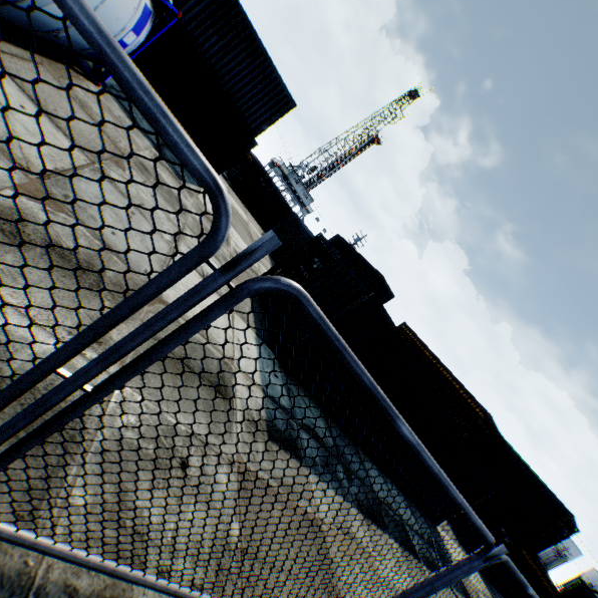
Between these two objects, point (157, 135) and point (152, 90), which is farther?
point (157, 135)

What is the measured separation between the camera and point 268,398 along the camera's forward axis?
246 inches

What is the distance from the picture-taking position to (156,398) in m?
3.50

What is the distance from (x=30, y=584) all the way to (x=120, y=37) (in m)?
9.88

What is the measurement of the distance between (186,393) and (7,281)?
7.08 feet

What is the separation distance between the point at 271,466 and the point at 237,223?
13.6 m

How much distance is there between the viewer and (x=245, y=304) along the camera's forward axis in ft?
28.8

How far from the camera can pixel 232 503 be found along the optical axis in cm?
357

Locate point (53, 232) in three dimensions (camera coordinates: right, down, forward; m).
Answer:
(-2.83, -0.77, 3.66)

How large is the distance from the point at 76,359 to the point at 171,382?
120 centimetres

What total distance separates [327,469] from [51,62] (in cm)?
1055

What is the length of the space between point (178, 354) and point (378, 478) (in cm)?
867

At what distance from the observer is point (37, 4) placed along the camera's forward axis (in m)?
4.78

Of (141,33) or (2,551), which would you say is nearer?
(2,551)

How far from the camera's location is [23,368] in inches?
95.6

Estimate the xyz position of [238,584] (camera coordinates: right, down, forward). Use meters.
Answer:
(-0.57, 2.65, 2.99)

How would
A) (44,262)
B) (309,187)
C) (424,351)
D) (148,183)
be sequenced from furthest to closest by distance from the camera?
(309,187) > (424,351) > (148,183) > (44,262)

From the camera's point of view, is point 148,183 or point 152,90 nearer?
point 152,90

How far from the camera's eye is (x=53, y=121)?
5.31 m

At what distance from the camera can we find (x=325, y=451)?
7335mm

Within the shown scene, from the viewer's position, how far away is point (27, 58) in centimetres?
591

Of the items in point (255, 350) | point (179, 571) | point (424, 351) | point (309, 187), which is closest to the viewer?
point (179, 571)

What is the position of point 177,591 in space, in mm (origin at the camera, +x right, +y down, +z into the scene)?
(-859, 2052, 2252)
